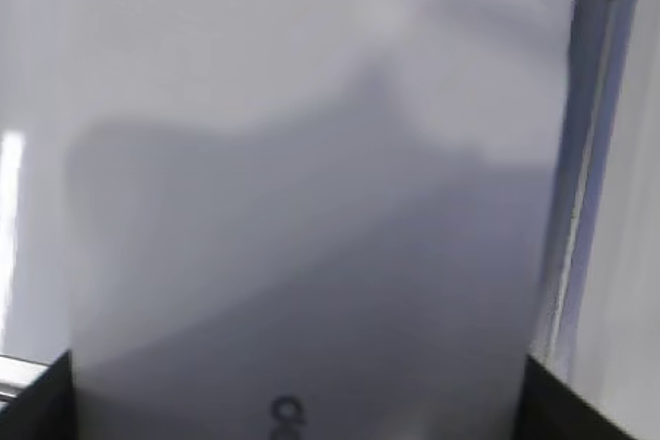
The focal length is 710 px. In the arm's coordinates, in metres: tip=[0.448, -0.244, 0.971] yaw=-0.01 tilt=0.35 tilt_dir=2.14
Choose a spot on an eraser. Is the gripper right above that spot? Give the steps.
Eraser: pixel (305, 275)
Spot straight below the gripper: (287, 382)
Gap right in the picture ≈ 0.007 m
Gap up in the picture ≈ 0.024 m
Picture right, in the arm's axes = (cos(yaw), sin(yaw)) = (cos(-0.01), sin(-0.01)) = (1.000, -0.010)
Picture up, in the arm's axes = (-sin(yaw), cos(yaw)) = (0.010, 1.000)
Move = gap right · picture right + gap up · picture up = 0.007 · (1.000, -0.010) + 0.024 · (0.010, 1.000) = (0.007, 0.024) m
Goal = tip + move = (0.448, -0.244) + (0.007, 0.024) = (0.455, -0.220) m
Length of the move = √(0.007² + 0.024²) = 0.025 m
Lined up (within 0.02 m)? 0.025 ≥ 0.02, so no
